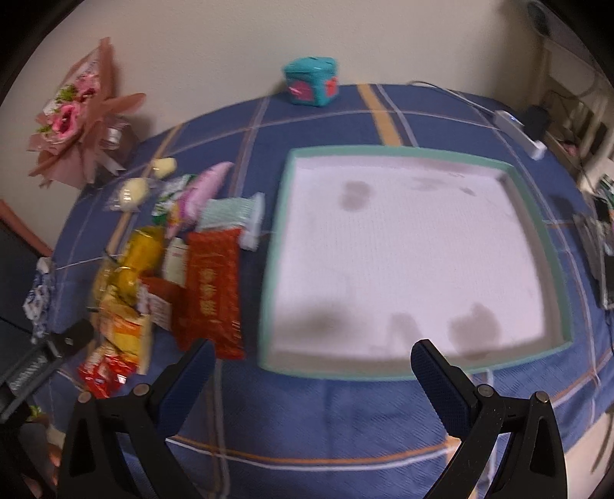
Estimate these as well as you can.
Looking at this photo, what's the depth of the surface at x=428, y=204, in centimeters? 22.5cm
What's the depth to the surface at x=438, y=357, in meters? 0.083m
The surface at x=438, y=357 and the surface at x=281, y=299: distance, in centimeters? 14.2cm
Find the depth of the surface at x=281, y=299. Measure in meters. 0.201m
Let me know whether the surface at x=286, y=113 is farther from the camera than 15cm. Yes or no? Yes
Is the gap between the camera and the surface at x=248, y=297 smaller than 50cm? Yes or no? Yes
